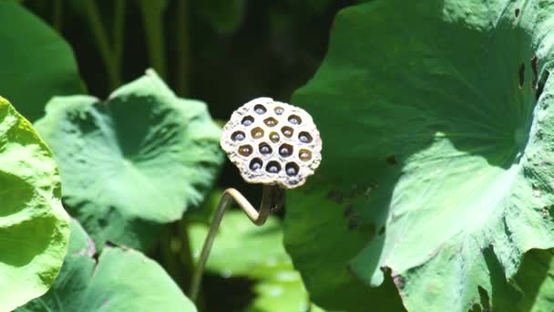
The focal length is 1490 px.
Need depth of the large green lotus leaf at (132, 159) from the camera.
1706 mm
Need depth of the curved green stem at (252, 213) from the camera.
1397 mm
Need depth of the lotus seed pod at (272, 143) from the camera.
1356 mm
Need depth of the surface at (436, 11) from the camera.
1624 mm
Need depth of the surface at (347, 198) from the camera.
1660 mm
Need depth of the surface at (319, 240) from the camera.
1678 mm
